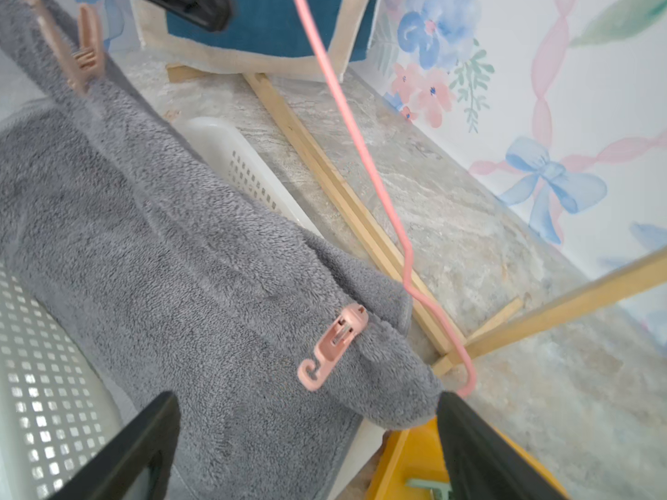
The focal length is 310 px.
Question: Switching sharp focus from the peach clothespin at [81, 66] to the green clothespin at [439, 488], should the focus distance move nearer or farther?
Answer: farther

Question: A time-of-flight sensor at the camera times light round trips. Which gives the longer round trip: the green clothespin at [439, 488] or the pink clothespin at [351, 322]?
Answer: the green clothespin

Question: After img = np.fliplr(img), which side of the pink clothespin at [351, 322] is the peach clothespin at [81, 66] on, right or left?
Answer: right

Question: Scanning this photo from top to bottom, which do you reach first, the pink clothespin at [351, 322] or the peach clothespin at [81, 66]?
Answer: the peach clothespin

Question: From the camera's view, the space between the peach clothespin at [81, 66] and the green clothespin at [439, 488] lies on which side of the green clothespin at [439, 488], left or right?
Answer: left

